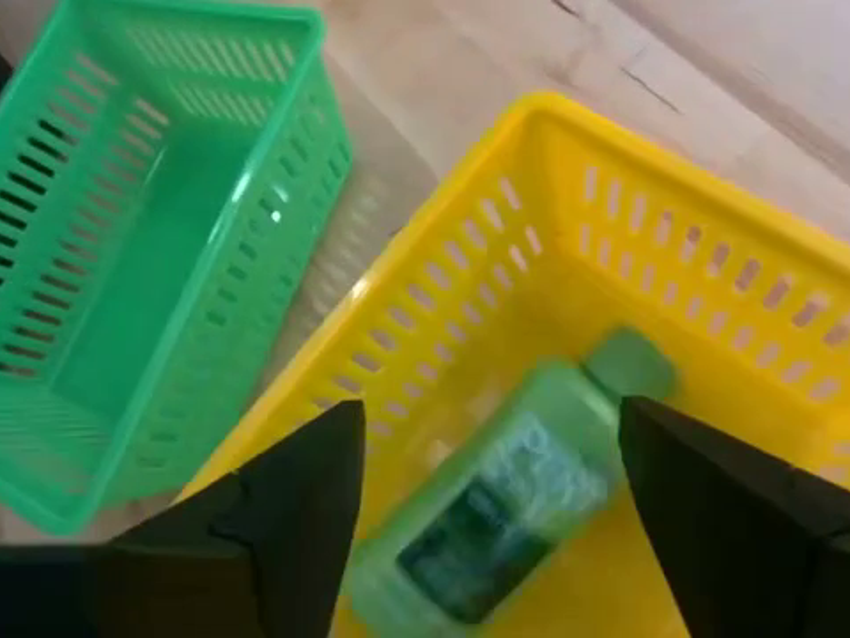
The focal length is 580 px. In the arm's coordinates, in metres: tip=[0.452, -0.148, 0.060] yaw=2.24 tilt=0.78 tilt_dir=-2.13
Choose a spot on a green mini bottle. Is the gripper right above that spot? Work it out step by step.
Green mini bottle: pixel (512, 477)
Going straight down, the gripper lands at: (524, 435)
Error right in the image ≈ -0.003 m
Error up in the image ≈ -0.009 m
Image right, in the arm's axes = (cos(yaw), sin(yaw)) = (cos(2.24), sin(2.24)) = (-0.620, 0.784)
Image up, in the arm's axes = (-sin(yaw), cos(yaw)) = (-0.784, -0.620)
Move = error right × image right + error up × image up = -0.003 × (-0.620, 0.784) + (-0.009) × (-0.784, -0.620) = (0.009, 0.003) m
New position = tip + move = (0.452, -0.148) + (0.009, 0.003) = (0.461, -0.145) m
Length of the move = √(0.009² + 0.003²) = 0.009 m
Lined up (within 0.02 m)? 0.009 < 0.02, so yes
